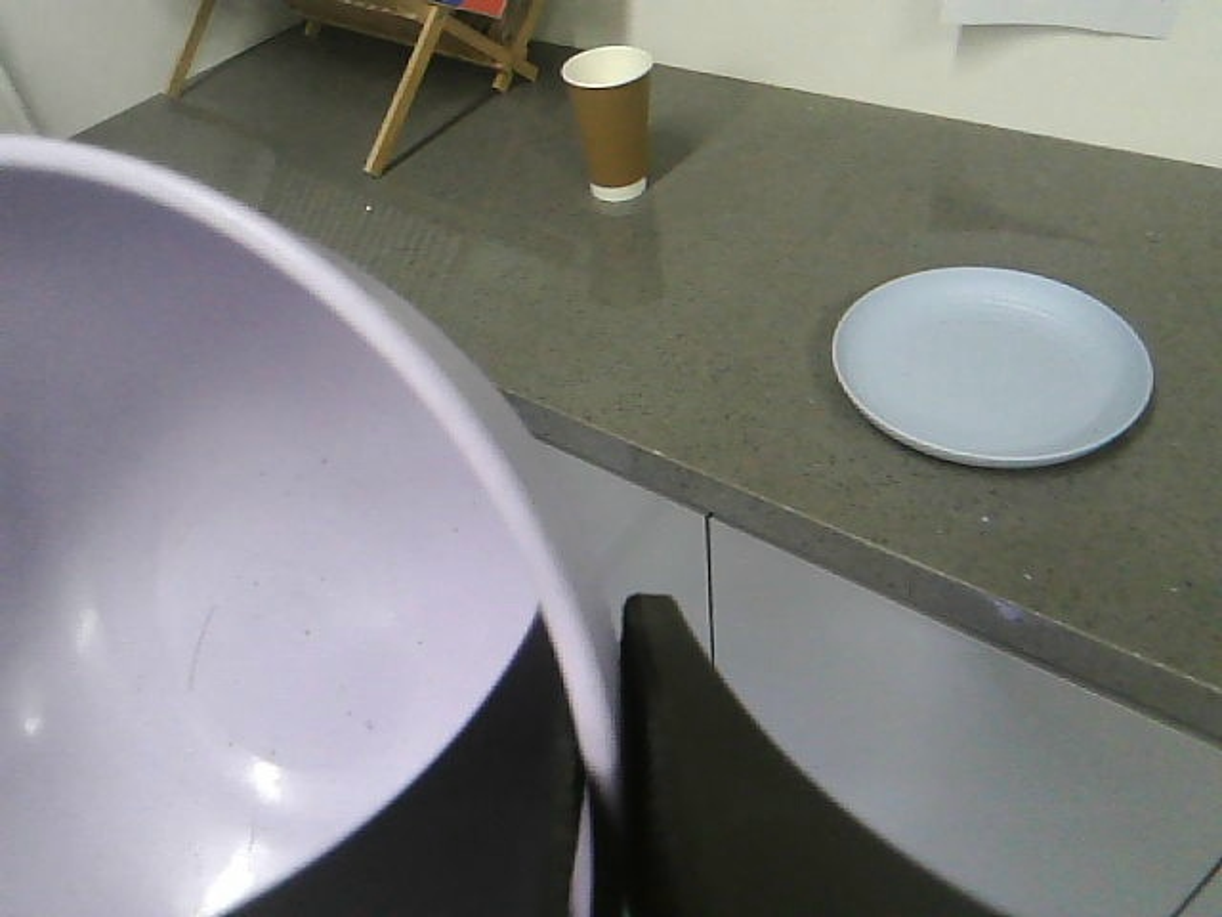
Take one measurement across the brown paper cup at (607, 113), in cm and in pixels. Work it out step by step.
Real span ≈ 14.9 cm
Endpoints: (607, 46), (607, 199)
Span in the image = 199 - 46 = 153 px
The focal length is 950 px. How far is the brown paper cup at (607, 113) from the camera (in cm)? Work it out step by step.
Depth = focal length · real span / span in the image = 950 · 14.9 / 153 = 92.5 cm
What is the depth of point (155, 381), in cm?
15.3
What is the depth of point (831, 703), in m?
0.802
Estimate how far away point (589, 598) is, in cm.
11.0
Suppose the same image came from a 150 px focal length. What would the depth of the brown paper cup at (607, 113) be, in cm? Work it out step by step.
Depth = focal length · real span / span in the image = 150 · 14.9 / 153 = 14.6 cm
